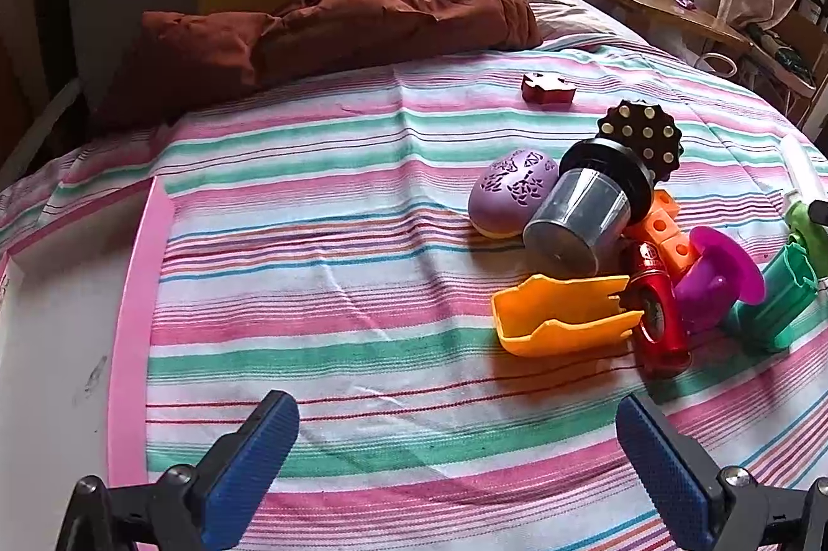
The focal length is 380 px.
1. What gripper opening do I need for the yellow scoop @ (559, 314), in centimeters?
3.1 centimeters.
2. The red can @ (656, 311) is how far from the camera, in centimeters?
16.5 centimeters.
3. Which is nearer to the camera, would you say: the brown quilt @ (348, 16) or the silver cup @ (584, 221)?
The silver cup.
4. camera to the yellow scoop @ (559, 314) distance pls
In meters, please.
0.162 meters.
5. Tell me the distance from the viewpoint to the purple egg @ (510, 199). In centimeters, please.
19.0 centimeters.
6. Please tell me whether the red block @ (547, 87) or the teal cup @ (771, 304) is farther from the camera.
The red block.
